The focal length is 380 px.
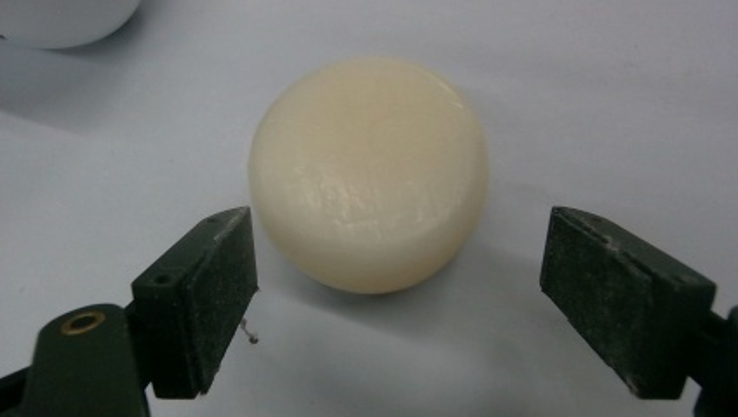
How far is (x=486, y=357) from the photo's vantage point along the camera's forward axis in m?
0.106

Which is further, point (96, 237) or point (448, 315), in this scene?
point (96, 237)

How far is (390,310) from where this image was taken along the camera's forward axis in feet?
0.374

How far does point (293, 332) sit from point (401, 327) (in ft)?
0.108

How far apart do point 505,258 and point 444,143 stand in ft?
0.147

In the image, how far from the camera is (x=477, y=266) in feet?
0.376

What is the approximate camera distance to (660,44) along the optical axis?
130 mm

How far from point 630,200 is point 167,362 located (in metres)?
0.128

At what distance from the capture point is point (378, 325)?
0.113 meters

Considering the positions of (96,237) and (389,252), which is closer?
(389,252)

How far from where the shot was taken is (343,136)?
0.305 ft

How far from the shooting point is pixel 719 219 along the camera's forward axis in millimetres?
109

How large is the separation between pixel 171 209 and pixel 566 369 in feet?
0.447

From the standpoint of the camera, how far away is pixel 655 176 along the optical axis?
4.56 inches

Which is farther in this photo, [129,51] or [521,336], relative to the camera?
[129,51]

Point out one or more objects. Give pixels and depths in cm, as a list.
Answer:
- soap bar [369, 171]: 9.0 cm

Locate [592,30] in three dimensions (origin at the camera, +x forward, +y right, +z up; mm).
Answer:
(136, 81, 64)

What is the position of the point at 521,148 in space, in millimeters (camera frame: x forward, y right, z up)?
(125, 51, 20)
